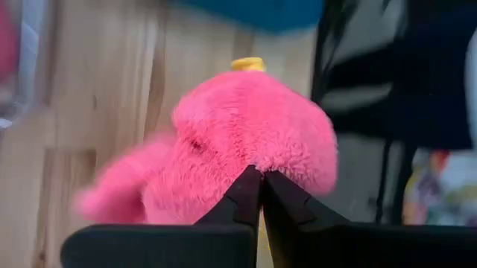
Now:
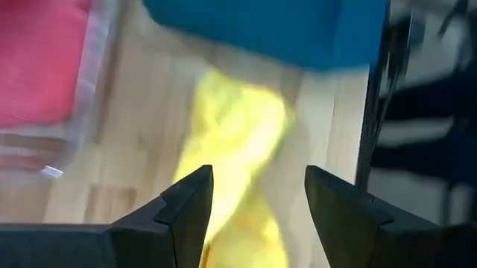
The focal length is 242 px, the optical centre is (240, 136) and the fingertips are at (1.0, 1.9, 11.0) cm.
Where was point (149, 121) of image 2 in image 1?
[102, 84]
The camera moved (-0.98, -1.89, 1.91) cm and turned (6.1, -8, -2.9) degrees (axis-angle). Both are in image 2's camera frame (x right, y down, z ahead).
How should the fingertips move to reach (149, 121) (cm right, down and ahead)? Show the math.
Match in image 1: (102, 84)
Lens distortion: small, but the shift is too small to rely on once the turn is undone
Depth ≈ 25.9 cm
Right of the camera = (x - centre x) * depth / focal length = (149 - 240) * 25.9 / 242 = -9.7 cm
Down from the camera = (y - centre y) * depth / focal length = (121 - 136) * 25.9 / 242 = -1.6 cm
Offset = (right, down, depth) - fingertips = (-9.7, -1.6, 25.9) - (1.0, 1.9, 11.0) = (-10.7, -3.5, 14.9) cm
Would closing now pinch that exact spot? no
